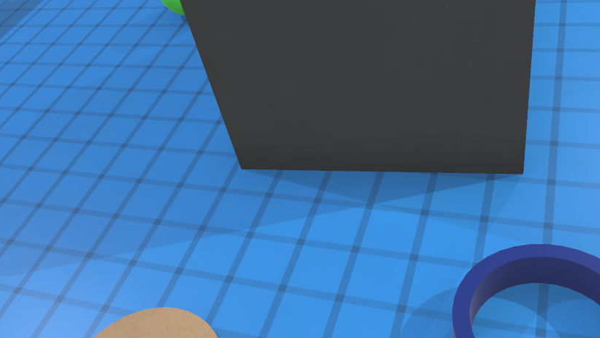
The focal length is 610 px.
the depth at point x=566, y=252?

32.7 cm

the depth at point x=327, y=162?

43.7 cm

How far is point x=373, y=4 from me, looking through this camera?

34.1 cm

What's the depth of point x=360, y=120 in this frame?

40.3 cm

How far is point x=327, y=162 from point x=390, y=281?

10.7 cm

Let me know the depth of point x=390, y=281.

36.5 cm

